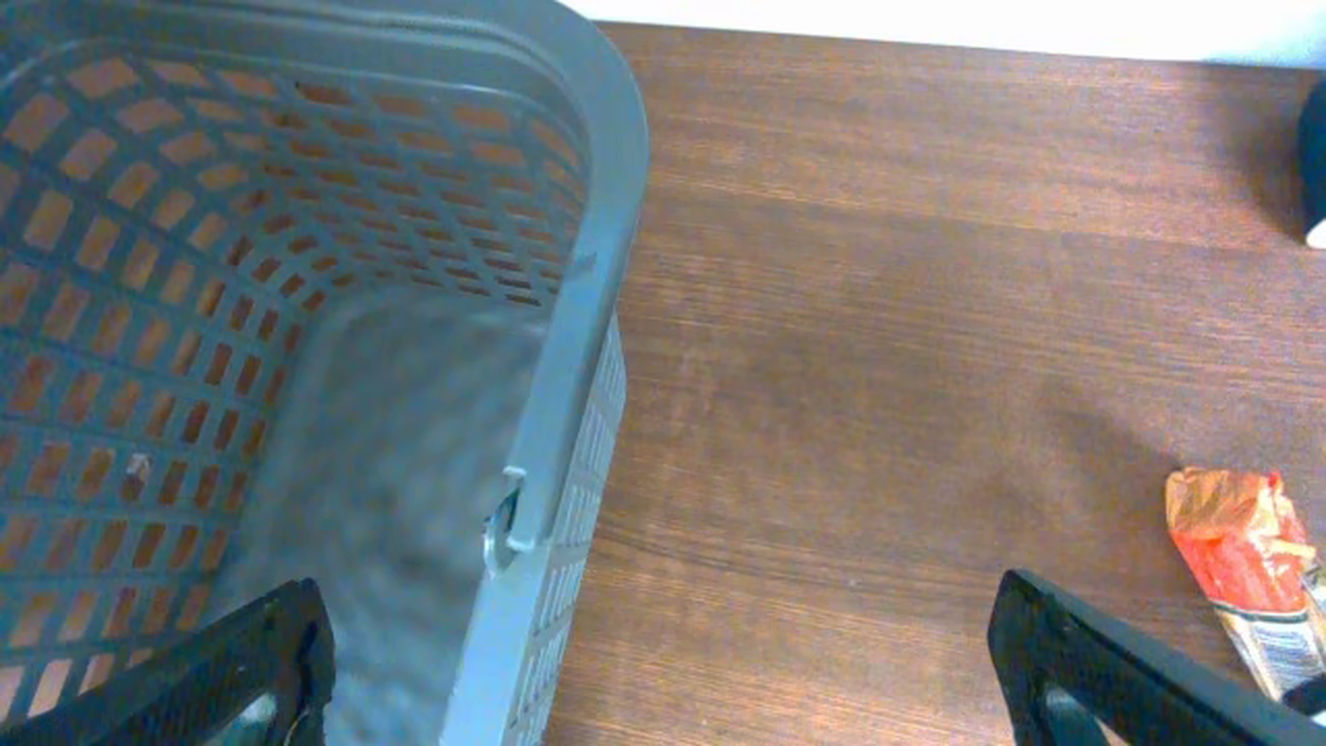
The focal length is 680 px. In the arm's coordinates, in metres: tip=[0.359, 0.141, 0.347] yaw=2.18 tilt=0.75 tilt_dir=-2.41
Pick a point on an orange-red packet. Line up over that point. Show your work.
Orange-red packet: pixel (1235, 527)
Spot straight below the gripper: (725, 579)
Offset right in the image ~ 0.277 m
Offset up in the image ~ 0.029 m
Image right, in the arm's axes = (cos(yaw), sin(yaw)) = (cos(2.18), sin(2.18)) = (-0.572, 0.820)
Image up, in the arm's axes = (-sin(yaw), cos(yaw)) = (-0.820, -0.572)
Move = offset right * image right + offset up * image up = 0.277 * (-0.572, 0.820) + 0.029 * (-0.820, -0.572) = (-0.182, 0.211) m
Goal = tip + move = (0.359, 0.141) + (-0.182, 0.211) = (0.177, 0.352) m
Length of the move = sqrt((-0.182)**2 + 0.211**2) = 0.279 m
Lined up to begin with (within 0.02 m)? 0.279 >= 0.02, so no
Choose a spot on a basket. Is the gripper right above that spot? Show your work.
Basket: pixel (324, 183)
Spot straight below the gripper: (725, 579)
Offset right in the image ~ -0.201 m
Offset up in the image ~ 0.199 m
Image right, in the arm's axes = (cos(yaw), sin(yaw)) = (cos(2.18), sin(2.18)) = (-0.572, 0.820)
Image up, in the arm's axes = (-sin(yaw), cos(yaw)) = (-0.820, -0.572)
Move = offset right * image right + offset up * image up = -0.201 * (-0.572, 0.820) + 0.199 * (-0.820, -0.572) = (-0.048, -0.279) m
Goal = tip + move = (0.359, 0.141) + (-0.048, -0.279) = (0.311, -0.138) m
Length of the move = sqrt((-0.048)**2 + (-0.279)**2) = 0.283 m
Lined up (within 0.02 m)? 0.283 >= 0.02, so no
